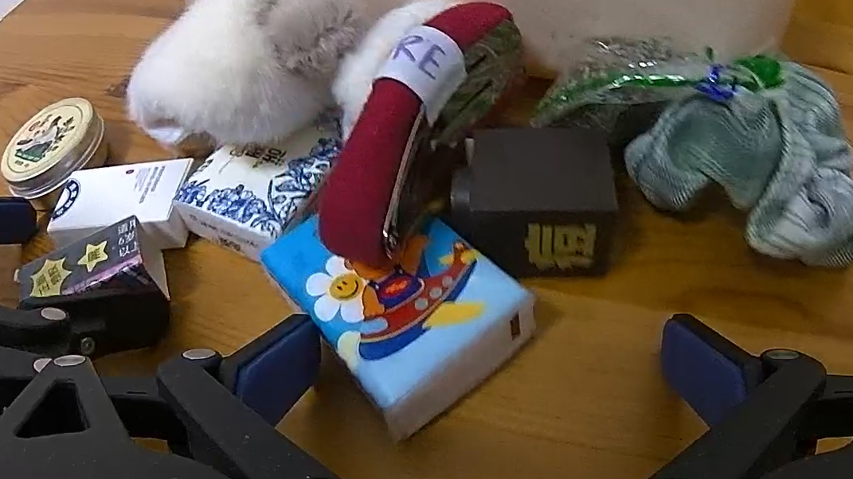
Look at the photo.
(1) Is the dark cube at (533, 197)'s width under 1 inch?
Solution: no
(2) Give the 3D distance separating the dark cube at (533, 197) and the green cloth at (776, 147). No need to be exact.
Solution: 3 inches
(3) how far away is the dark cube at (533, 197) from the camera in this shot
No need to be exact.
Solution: 6 inches
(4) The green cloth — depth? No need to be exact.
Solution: 6 inches
